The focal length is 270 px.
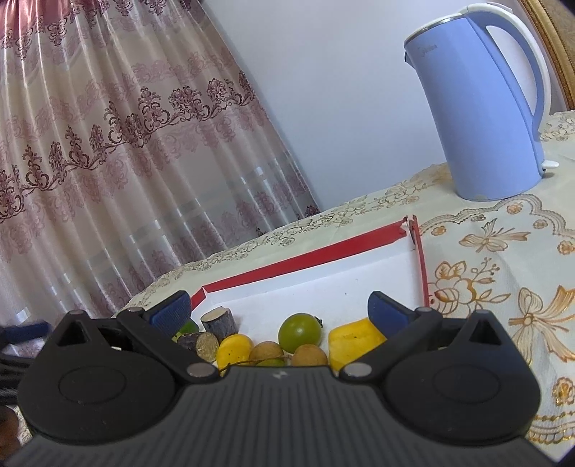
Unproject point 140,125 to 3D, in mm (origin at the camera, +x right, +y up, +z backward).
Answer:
(-612, 455, -1003)

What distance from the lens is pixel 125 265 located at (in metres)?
0.913

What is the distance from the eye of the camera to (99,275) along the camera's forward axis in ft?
2.735

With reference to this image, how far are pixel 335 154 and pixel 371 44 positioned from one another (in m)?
0.535

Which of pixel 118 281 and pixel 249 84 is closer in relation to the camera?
pixel 118 281

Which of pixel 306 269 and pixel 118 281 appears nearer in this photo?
pixel 306 269

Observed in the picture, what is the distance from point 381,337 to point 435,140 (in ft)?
3.069

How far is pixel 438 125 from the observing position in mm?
298

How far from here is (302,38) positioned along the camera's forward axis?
935mm

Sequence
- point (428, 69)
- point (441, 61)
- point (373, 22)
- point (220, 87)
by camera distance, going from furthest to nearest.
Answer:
point (220, 87) > point (373, 22) > point (428, 69) > point (441, 61)

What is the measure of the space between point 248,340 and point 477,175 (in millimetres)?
324

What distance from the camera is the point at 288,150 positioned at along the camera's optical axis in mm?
1347

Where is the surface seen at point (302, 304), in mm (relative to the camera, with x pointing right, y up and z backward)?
(25, -82, -280)

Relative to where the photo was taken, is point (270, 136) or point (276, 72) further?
point (270, 136)

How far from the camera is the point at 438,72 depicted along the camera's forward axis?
0.239 m

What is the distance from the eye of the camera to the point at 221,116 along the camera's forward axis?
3.951 feet

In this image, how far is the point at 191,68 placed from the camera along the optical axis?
3.749 ft

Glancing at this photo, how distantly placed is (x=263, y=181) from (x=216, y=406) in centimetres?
128.4

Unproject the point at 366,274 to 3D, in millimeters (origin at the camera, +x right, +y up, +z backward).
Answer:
(90, -48, -265)

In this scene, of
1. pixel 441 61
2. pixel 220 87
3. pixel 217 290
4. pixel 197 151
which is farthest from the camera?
pixel 220 87

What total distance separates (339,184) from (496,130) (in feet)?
3.406

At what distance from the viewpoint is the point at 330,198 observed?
4.357 ft

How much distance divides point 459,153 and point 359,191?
0.931 meters
